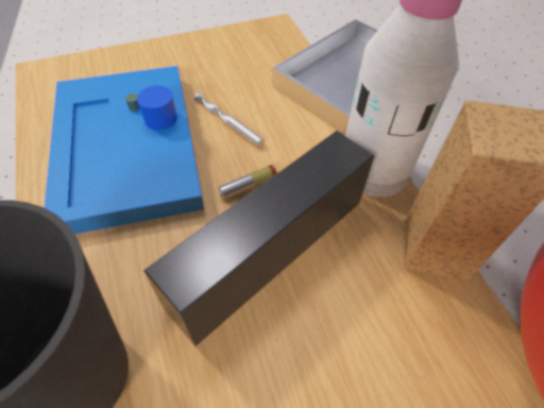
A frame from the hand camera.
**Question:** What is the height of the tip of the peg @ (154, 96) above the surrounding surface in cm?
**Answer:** 2.2

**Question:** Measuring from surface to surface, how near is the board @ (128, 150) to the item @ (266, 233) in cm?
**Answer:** 4.1

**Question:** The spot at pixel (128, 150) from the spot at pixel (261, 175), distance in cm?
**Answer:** 10.1

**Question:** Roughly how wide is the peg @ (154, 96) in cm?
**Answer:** 2.6

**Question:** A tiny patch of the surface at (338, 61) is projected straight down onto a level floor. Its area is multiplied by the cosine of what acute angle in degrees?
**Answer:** 0

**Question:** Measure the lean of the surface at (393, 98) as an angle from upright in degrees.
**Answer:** 0

